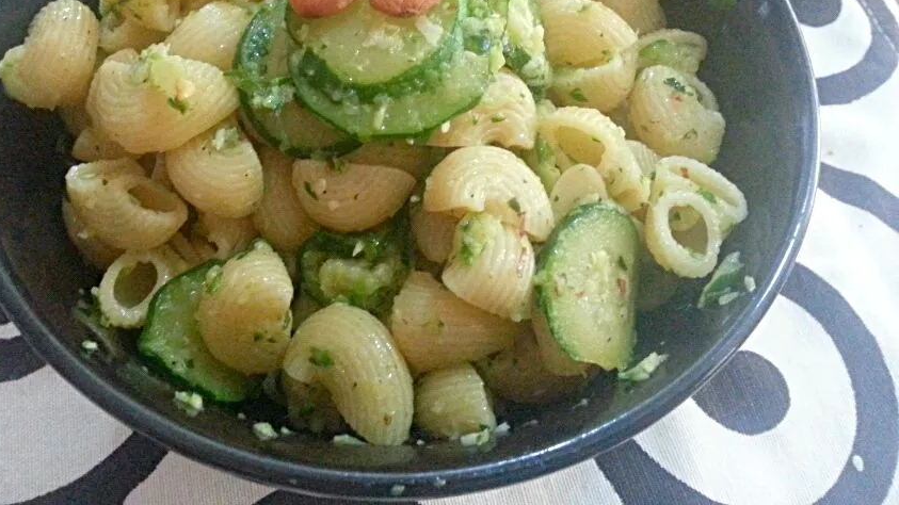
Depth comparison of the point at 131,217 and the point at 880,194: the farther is the point at 880,194.
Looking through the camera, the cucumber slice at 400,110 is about 0.275 m away.
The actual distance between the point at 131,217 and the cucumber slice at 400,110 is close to 0.057 m.
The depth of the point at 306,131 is 0.282 m.
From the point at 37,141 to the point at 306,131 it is 0.063 m.
